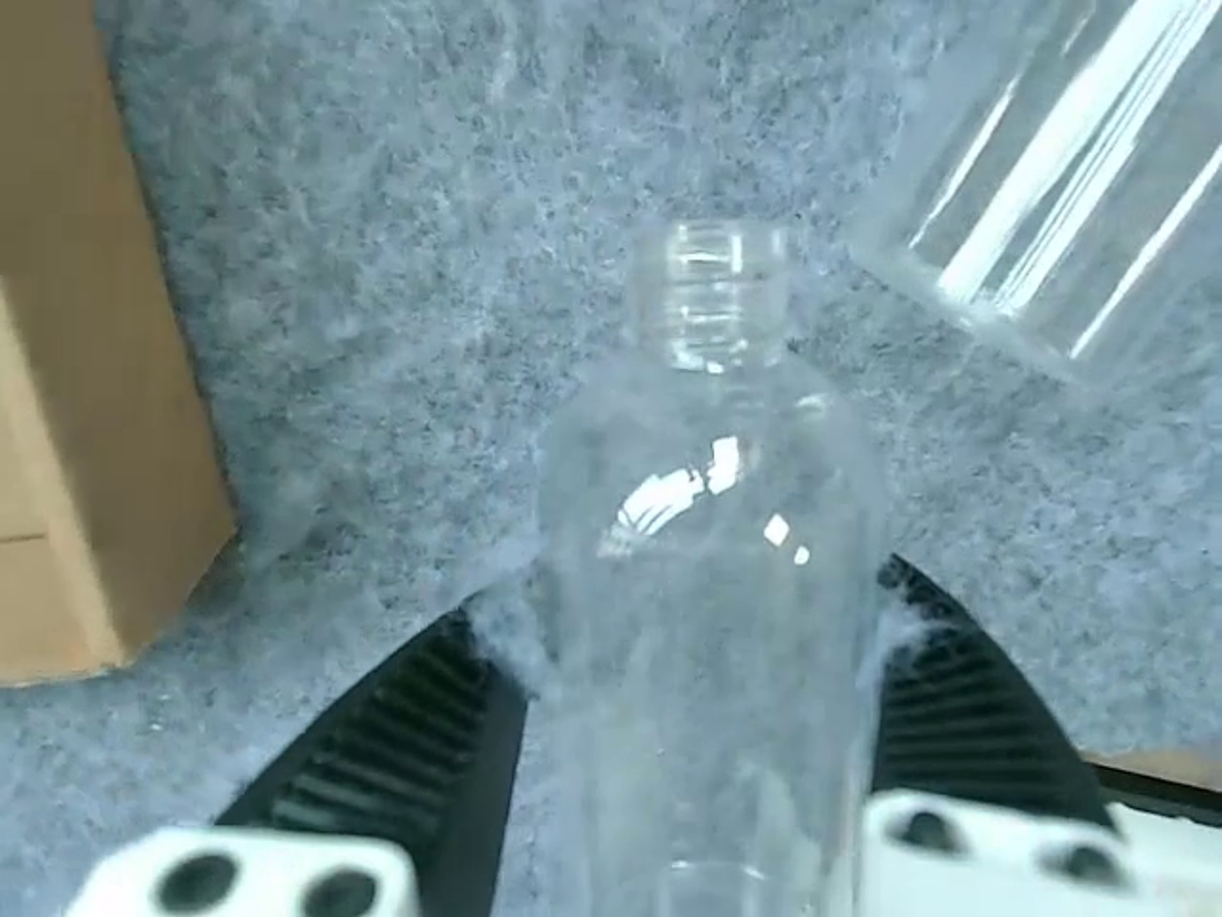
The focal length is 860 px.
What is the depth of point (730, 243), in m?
0.14
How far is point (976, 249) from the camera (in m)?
0.14
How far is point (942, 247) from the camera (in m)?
0.14
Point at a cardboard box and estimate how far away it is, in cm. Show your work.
Location: (117, 516)
Edges: (117, 113), (117, 663)
Size in pixels = 663 - 113 = 550 px
True size: about 8.2 cm
Depth = focal length * true size / size in pixels = 860 * 8.2 / 550 = 12.8 cm
